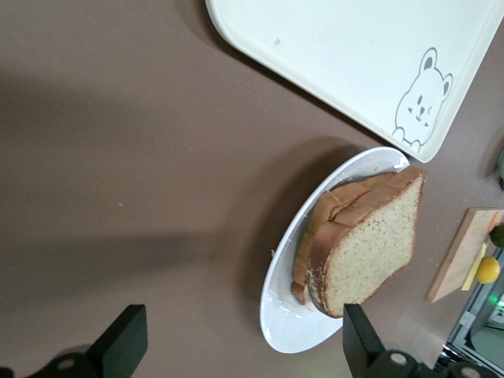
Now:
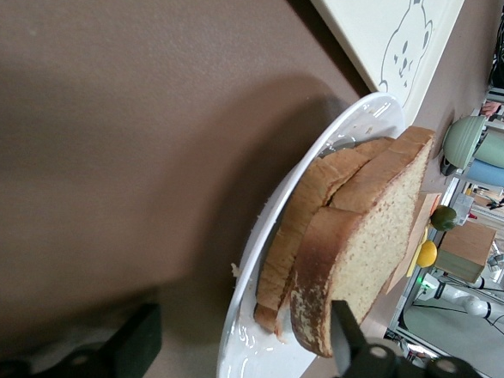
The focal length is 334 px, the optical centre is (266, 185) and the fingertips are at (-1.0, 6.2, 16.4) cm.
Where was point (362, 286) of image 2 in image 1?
[360, 275]
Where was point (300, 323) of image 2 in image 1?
[312, 290]
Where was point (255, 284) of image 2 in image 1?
[291, 267]
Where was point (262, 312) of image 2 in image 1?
[295, 287]
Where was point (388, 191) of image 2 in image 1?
[375, 213]
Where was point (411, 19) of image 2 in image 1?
[424, 80]
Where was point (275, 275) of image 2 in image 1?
[302, 261]
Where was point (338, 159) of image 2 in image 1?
[343, 191]
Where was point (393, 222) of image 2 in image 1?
[388, 234]
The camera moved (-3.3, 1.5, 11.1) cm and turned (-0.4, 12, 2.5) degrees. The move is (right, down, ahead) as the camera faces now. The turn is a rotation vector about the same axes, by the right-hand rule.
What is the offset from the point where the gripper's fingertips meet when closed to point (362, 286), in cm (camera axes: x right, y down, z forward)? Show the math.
In image 1: (360, 275)
Lens distortion: small
Corrected for the turn = (360, 275) rotated by (0.4, -12, -2.5) degrees = (291, 267)
Disparity in x = 291 - 362 = -71 px
Pixels from centre = 291 - 266 = 25 px
Depth = (focal length × move right - pixels from centre × move ahead) / disparity = (334 × (-3.3) - 25 × 11.1) / (-71) = (-1102.2 - 277.5) / (-71) = -1379.7 / (-71) = 19.4 cm
Right of the camera = (x - centre x) × depth / focal length = (362 - 266) × 19.4 / 334 = 5.6 cm
Down from the camera = (y - centre y) × depth / focal length = (286 - 185) × 19.4 / 334 = 5.9 cm
From the fingertips = (right, down, depth) - fingertips = (5.6, 5.9, 19.4) - (-1.0, 6.2, 16.4) = (6.6, -0.3, 3.0) cm
Between the fingers? no
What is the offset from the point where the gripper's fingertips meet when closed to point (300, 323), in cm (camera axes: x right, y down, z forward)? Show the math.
In image 1: (312, 290)
Lens distortion: small
Corrected for the turn = (312, 290) rotated by (0.4, -12, -2.5) degrees = (246, 286)
Disparity in x = 246 - 300 = -54 px
Pixels from centre = 246 - 266 = -20 px
Depth = (focal length × move right - pixels from centre × move ahead) / disparity = (334 × (-3.3) - (-20) × 11.1) / (-54) = (-1102.2 - (-222)) / (-54) = -880.2 / (-54) = 16.3 cm
Right of the camera = (x - centre x) × depth / focal length = (300 - 266) × 16.3 / 334 = 1.7 cm
Down from the camera = (y - centre y) × depth / focal length = (323 - 185) × 16.3 / 334 = 6.7 cm
From the fingertips = (right, down, depth) - fingertips = (1.7, 6.7, 16.3) - (-1.0, 6.2, 16.4) = (2.7, 0.5, -0.1) cm
Between the fingers? maybe
